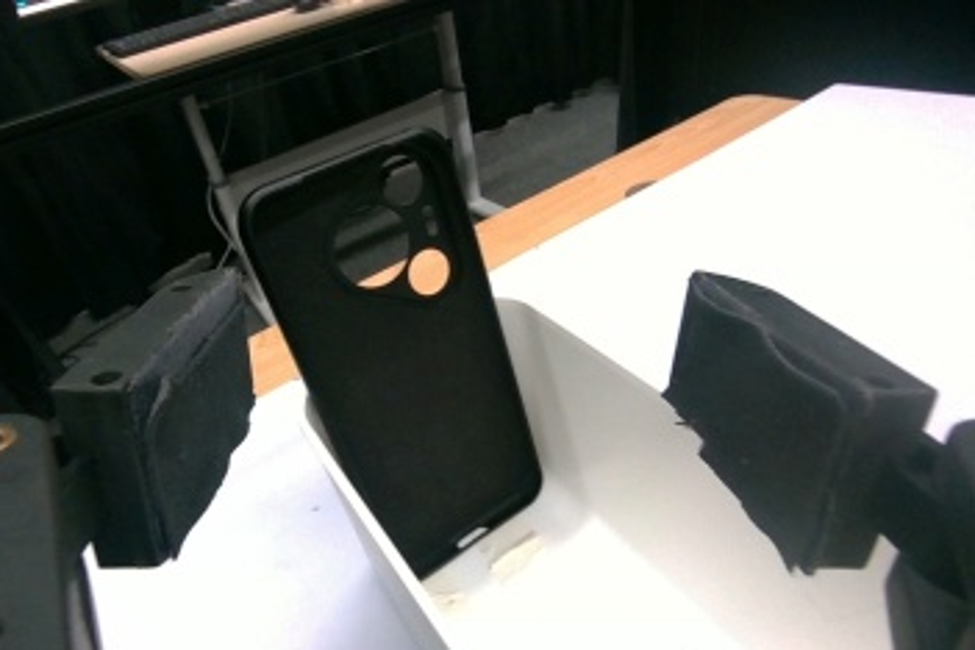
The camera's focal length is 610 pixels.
> Give me the width of the phone case, please.
(a) 3.6 cm (b) 0.8 cm (c) 7.7 cm (d) 1.6 cm
(c)
> Give me the range from the camera to the phone case.
(a) 35.8 cm (b) 8.1 cm (c) 13.3 cm (d) 21.8 cm
(d)
